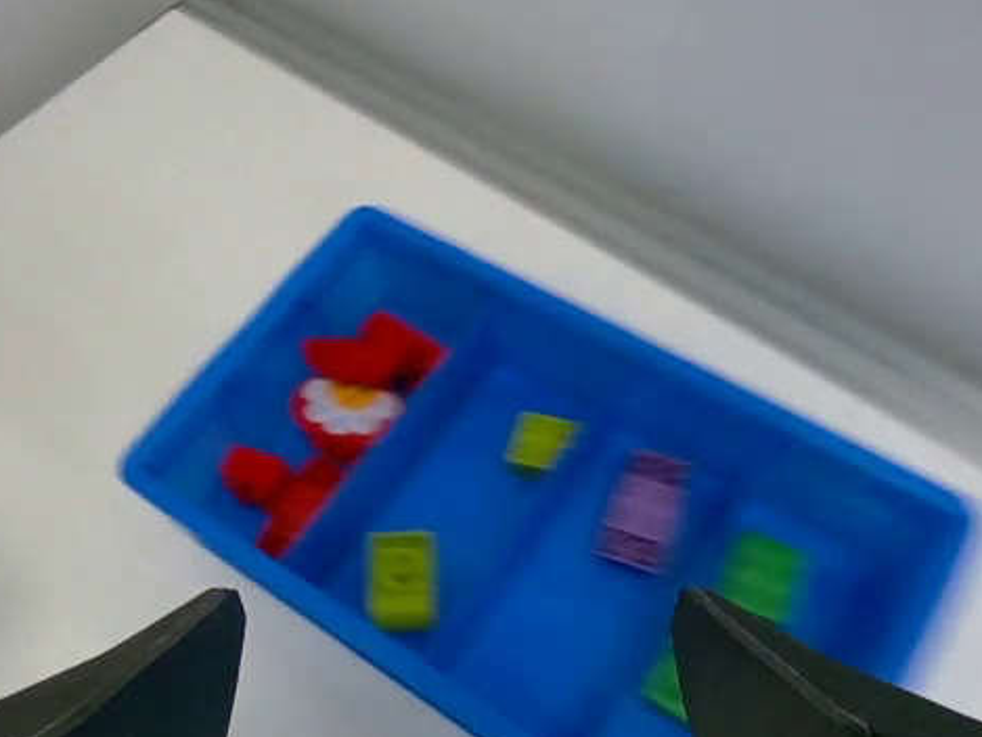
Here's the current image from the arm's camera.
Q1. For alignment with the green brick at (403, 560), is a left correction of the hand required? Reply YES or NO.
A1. YES

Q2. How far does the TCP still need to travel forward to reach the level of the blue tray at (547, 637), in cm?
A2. 13.8 cm forward.

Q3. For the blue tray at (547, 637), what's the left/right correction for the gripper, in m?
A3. About 0.043 m to the right, I think.

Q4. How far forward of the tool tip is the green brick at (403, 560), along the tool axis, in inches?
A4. Still 6.7 in.

